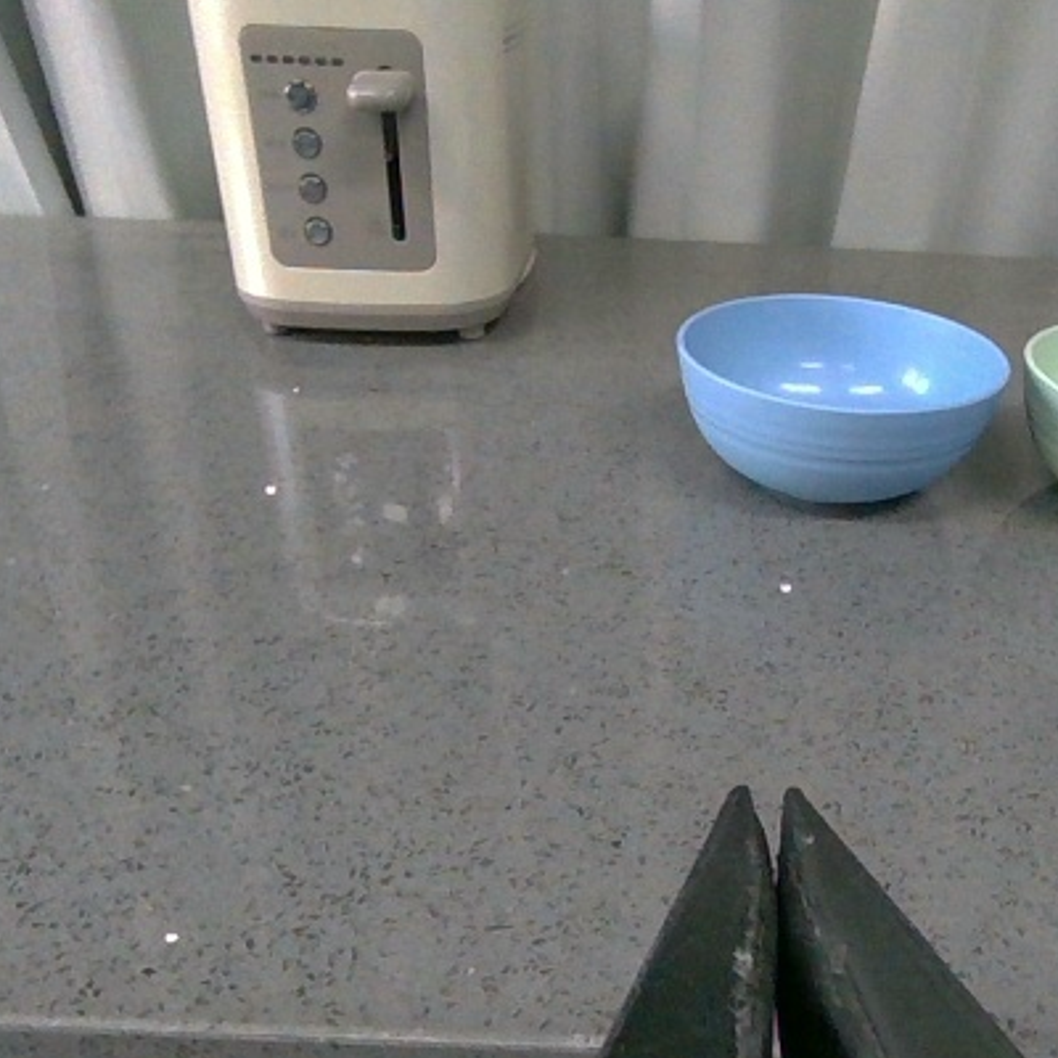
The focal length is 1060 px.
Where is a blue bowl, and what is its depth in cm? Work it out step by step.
Location: (808, 424)
Endpoints: (689, 398), (998, 398)
Size in the image = 998 - 689 = 309 px
Real size ≈ 11.4 cm
Distance = focal length * real size / size in the image = 1060 * 11.4 / 309 = 39.1 cm
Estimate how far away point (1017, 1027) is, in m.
0.23
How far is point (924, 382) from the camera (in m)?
0.46
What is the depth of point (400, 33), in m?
0.48
